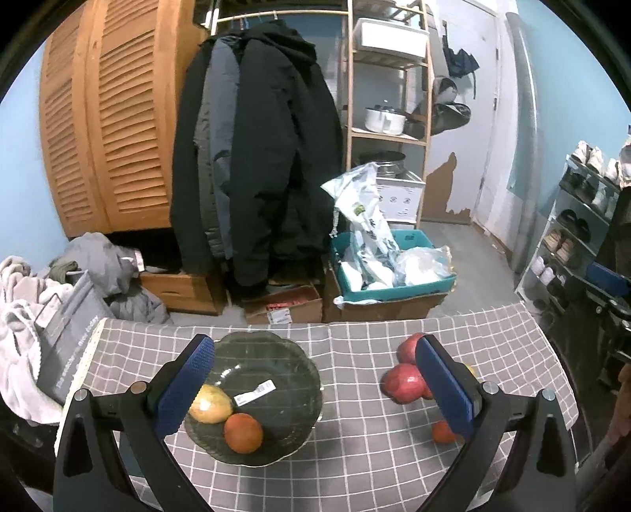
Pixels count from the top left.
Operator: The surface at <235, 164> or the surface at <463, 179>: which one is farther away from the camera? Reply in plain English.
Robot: Between the surface at <463, 179> and the surface at <235, 164>, the one that lies farther from the camera is the surface at <463, 179>.
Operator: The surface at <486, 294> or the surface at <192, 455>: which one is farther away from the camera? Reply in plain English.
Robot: Between the surface at <192, 455> and the surface at <486, 294>, the one that lies farther from the camera is the surface at <486, 294>.
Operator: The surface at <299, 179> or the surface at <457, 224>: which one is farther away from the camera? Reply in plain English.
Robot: Between the surface at <457, 224> and the surface at <299, 179>, the one that lies farther from the camera is the surface at <457, 224>.
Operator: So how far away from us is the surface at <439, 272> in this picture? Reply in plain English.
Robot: Judging by eye, the surface at <439, 272> is 0.657 meters from the camera.
